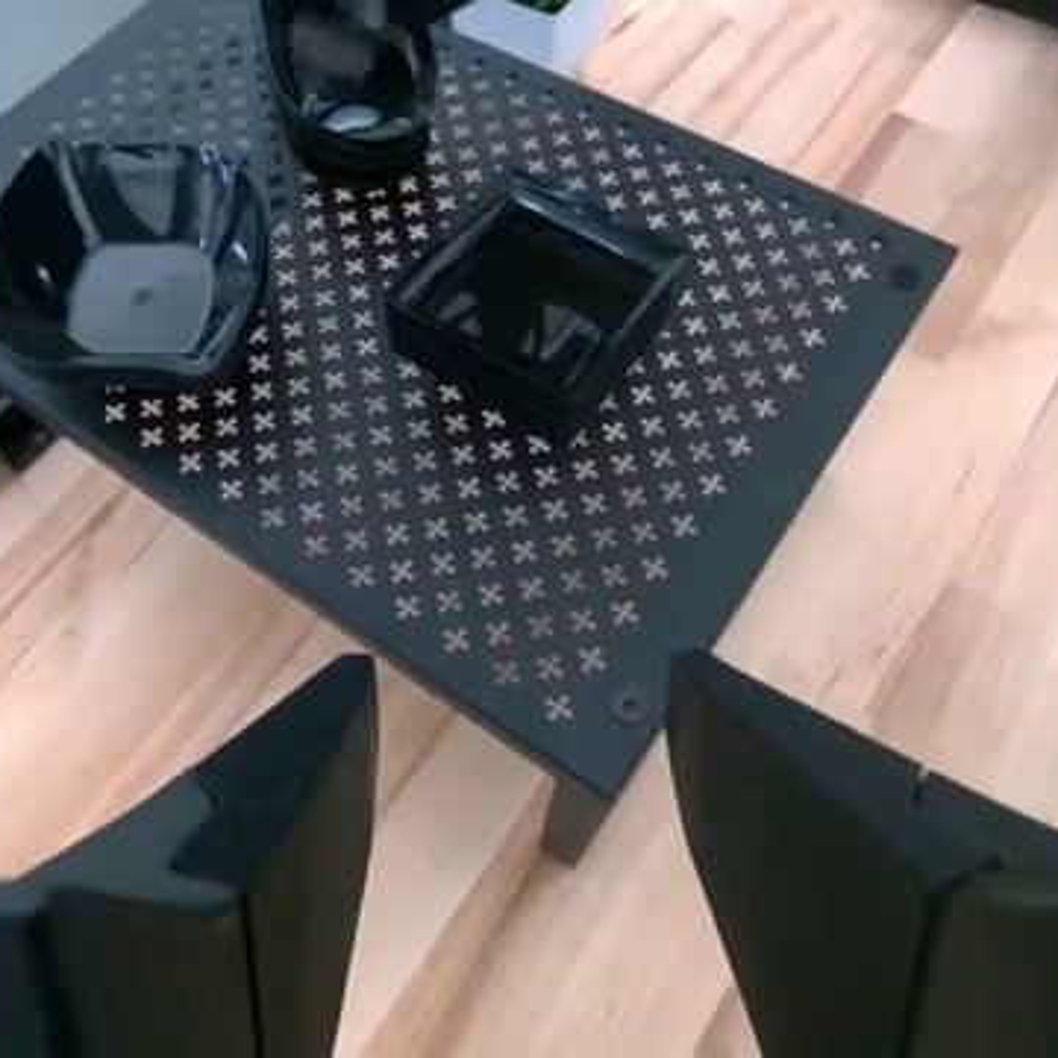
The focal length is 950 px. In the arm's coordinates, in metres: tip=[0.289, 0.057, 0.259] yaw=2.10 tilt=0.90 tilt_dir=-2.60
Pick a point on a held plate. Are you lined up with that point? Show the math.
Held plate: at (351, 83)
Going straight down, the gripper lands at: (483, 983)
Offset right in the image: about -0.042 m
Offset up in the image: about 0.254 m
Image right, in the arm's axes = (cos(yaw), sin(yaw)) = (cos(2.10), sin(2.10)) = (-0.505, 0.863)
Image up, in the arm's axes = (-sin(yaw), cos(yaw)) = (-0.863, -0.505)
Move = offset right * image right + offset up * image up = -0.042 * (-0.505, 0.863) + 0.254 * (-0.863, -0.505) = (-0.198, -0.165) m
Target = tip + move = (0.289, 0.057) + (-0.198, -0.165) = (0.091, -0.108) m
Distance to move = sqrt((-0.198)^2 + (-0.165)^2) = 0.258 m
Lined up (within 0.02 m)? 0.258 >= 0.02, so no
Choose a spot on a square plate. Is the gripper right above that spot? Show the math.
Square plate: at (533, 289)
Going straight down, the gripper lands at: (483, 983)
Offset right in the image: about 0.014 m
Offset up in the image: about 0.159 m
Image right, in the arm's axes = (cos(yaw), sin(yaw)) = (cos(2.10), sin(2.10)) = (-0.505, 0.863)
Image up, in the arm's axes = (-sin(yaw), cos(yaw)) = (-0.863, -0.505)
Move = offset right * image right + offset up * image up = 0.014 * (-0.505, 0.863) + 0.159 * (-0.863, -0.505) = (-0.144, -0.068) m
Target = tip + move = (0.289, 0.057) + (-0.144, -0.068) = (0.145, -0.011) m
Distance to move = sqrt((-0.144)^2 + (-0.068)^2) = 0.159 m
Lined up (within 0.02 m)? 0.159 >= 0.02, so no
